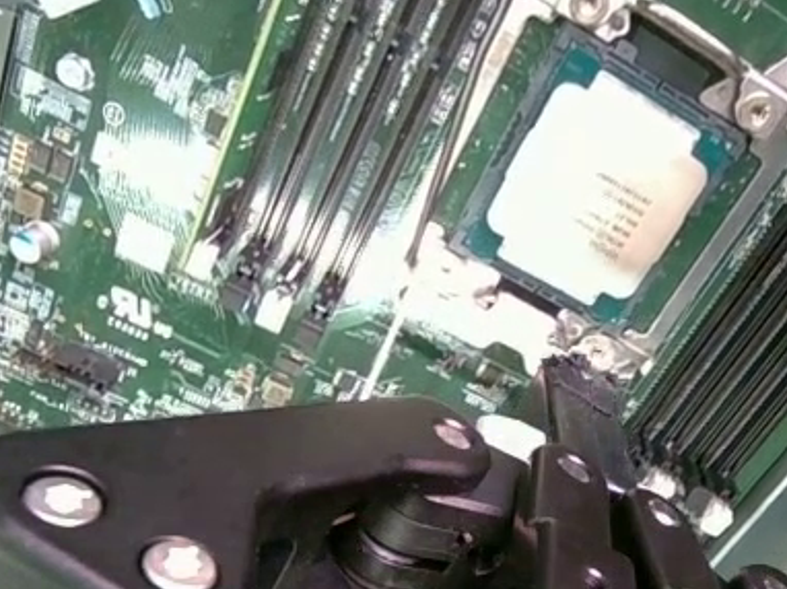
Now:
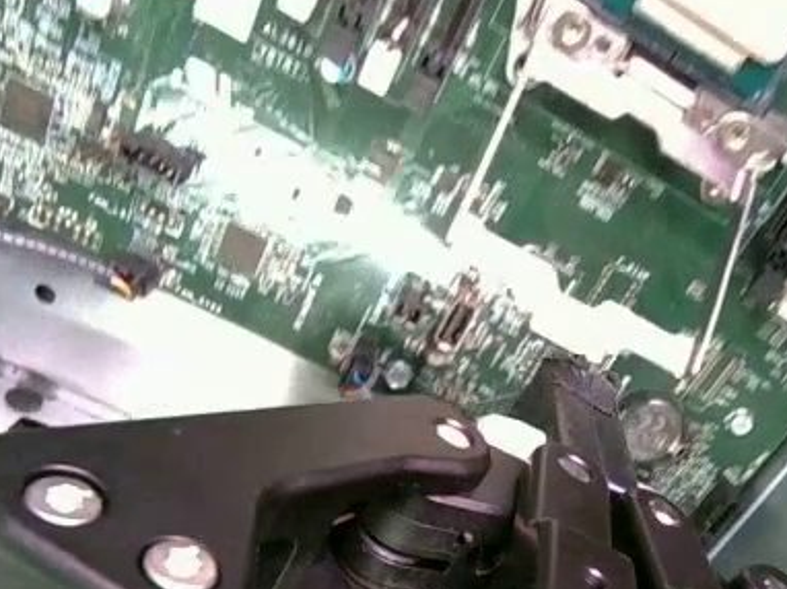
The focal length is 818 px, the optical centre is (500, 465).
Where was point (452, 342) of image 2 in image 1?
hidden
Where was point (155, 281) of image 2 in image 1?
hidden
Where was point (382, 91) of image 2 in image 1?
[276, 330]
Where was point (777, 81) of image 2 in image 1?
[631, 308]
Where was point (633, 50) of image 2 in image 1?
[501, 285]
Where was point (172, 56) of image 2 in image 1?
[98, 285]
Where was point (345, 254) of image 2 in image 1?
hidden
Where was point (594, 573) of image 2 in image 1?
on the gripper
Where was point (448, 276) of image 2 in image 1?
hidden
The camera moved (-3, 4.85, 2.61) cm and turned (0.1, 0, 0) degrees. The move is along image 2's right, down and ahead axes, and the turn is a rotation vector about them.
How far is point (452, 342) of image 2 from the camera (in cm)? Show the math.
In image 1: hidden, so can't triangulate
Depth by eye ≈ 21.6 cm
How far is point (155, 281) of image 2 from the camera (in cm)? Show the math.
In image 1: hidden, so can't triangulate
Depth by eye ≈ 21.8 cm
